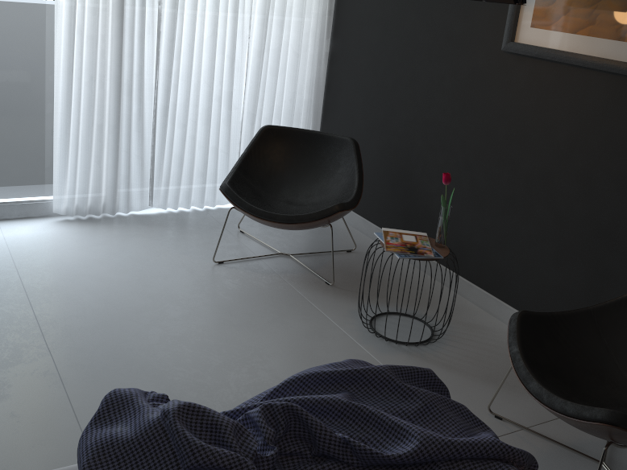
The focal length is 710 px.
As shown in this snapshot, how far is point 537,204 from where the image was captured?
11.3ft

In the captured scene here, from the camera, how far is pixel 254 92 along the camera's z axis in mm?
4665

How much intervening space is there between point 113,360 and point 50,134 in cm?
187

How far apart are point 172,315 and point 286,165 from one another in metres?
1.34

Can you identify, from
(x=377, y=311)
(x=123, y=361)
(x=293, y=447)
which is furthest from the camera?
(x=377, y=311)

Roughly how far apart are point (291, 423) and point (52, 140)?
316 centimetres

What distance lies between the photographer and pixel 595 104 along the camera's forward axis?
310 centimetres

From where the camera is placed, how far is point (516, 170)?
3.53m

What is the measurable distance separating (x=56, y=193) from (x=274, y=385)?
2.11m

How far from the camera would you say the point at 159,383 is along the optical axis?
112 inches

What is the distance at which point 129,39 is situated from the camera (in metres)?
4.14

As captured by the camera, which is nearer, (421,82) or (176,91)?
(421,82)

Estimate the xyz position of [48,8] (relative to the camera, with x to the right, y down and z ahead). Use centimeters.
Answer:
(-152, -130, 396)

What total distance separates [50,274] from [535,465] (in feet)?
8.67

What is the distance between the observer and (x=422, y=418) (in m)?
1.78

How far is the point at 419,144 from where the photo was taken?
13.6 ft

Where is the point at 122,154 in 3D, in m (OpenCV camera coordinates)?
(-1.19, -0.50, 4.40)

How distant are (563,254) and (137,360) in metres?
1.96

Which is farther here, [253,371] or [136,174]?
[136,174]

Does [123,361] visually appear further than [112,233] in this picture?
No

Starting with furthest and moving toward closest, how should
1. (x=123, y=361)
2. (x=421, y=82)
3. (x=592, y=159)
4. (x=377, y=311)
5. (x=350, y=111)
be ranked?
(x=350, y=111) → (x=421, y=82) → (x=377, y=311) → (x=592, y=159) → (x=123, y=361)

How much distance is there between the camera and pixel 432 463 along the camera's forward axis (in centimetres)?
165

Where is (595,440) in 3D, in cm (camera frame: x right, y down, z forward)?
(108, 78, 284)
